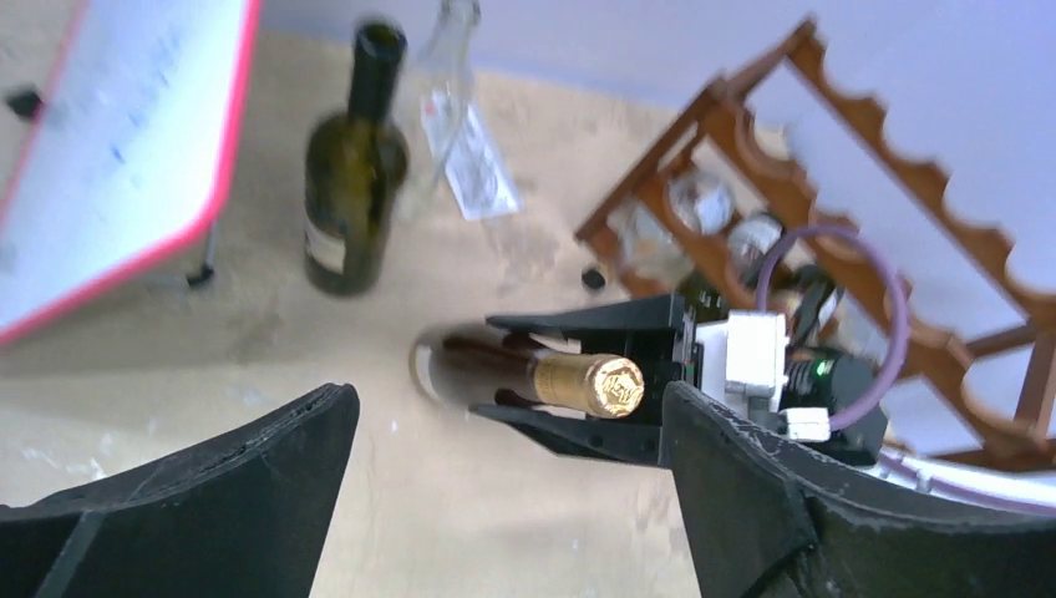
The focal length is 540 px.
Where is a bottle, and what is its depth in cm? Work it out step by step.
Pixel: (358, 143)
Edge pixels: (305, 158), (406, 158)
Size in the image = 406 - 305 = 101 px
Physical size ~ 6.9 cm
Depth = focal length * physical size / size in the image = 540 * 6.9 / 101 = 36.9 cm
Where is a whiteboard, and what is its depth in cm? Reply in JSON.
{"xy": [115, 196], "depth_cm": 31.9}
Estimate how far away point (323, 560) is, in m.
0.439
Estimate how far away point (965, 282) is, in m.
0.709
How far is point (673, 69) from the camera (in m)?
0.773
